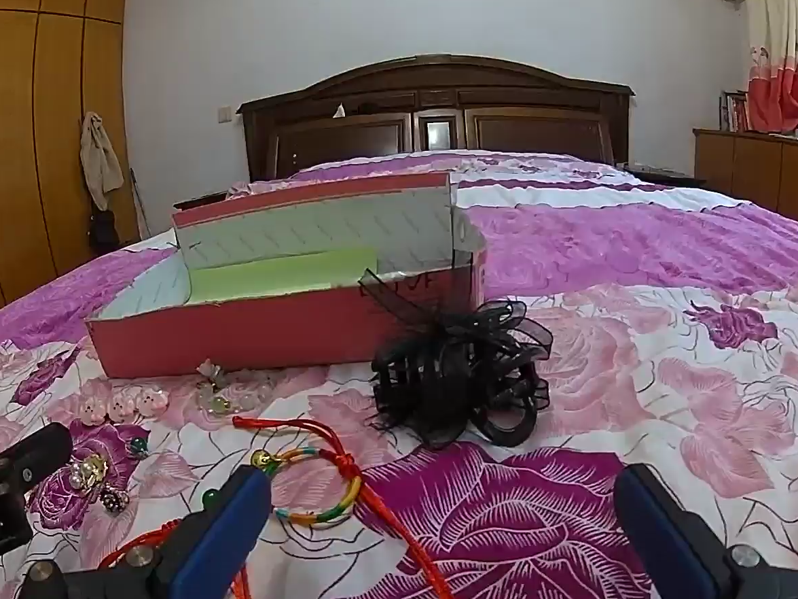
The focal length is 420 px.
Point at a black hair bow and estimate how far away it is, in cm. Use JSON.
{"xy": [466, 372], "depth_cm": 17.0}
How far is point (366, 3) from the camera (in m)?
1.507
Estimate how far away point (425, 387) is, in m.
0.170
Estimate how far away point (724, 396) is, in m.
0.166
